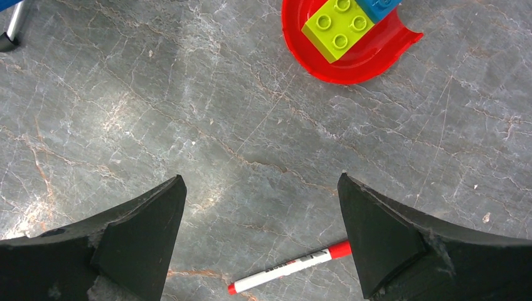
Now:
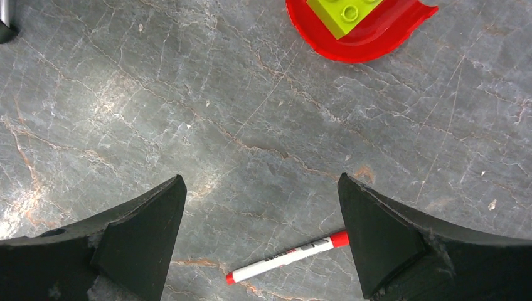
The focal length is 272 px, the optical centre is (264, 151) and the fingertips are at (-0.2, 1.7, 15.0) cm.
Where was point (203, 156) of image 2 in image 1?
[207, 171]
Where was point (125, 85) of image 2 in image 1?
[135, 105]
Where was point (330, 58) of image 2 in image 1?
[324, 80]
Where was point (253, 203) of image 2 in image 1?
[254, 216]
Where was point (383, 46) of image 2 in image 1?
[374, 68]
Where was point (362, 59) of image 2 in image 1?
[354, 80]
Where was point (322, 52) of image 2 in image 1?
[316, 75]
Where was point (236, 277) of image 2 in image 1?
[238, 287]
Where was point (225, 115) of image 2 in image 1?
[227, 132]
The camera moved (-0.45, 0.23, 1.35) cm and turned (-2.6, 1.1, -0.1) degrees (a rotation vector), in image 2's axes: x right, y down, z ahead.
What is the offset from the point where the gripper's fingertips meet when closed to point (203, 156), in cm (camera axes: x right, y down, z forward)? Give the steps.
Match in image 1: (207, 171)
Lens distortion: small
Corrected for the turn = (207, 171) rotated by (2.6, -1.1, 0.1) degrees = (202, 159)
Shift in y = 159 - 156 = 3 px, too small to triangulate
Estimated depth ~ 22.3 cm
Right of the camera = (x - centre x) * depth / focal length = (203 - 264) * 22.3 / 272 = -5.0 cm
Down from the camera = (y - centre y) * depth / focal length = (156 - 151) * 22.3 / 272 = 0.4 cm
Offset = (right, down, depth) - fingertips = (-5.0, 0.4, 22.3) - (-0.2, 1.7, 15.0) = (-4.8, -1.3, 7.3) cm
Between the fingers? no
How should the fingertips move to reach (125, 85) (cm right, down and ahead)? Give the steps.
Match in image 1: (135, 105)
Lens distortion: small
Corrected for the turn = (135, 105) rotated by (2.6, -1.1, 0.1) degrees = (127, 91)
Shift in y = 91 - 85 = 6 px, too small to triangulate
Estimated depth ~ 20.8 cm
Right of the camera ~ -10.8 cm
Down from the camera ~ -5.1 cm
Offset = (right, down, depth) - fingertips = (-10.8, -5.1, 20.8) - (-0.2, 1.7, 15.0) = (-10.6, -6.8, 5.8) cm
Between the fingers? no
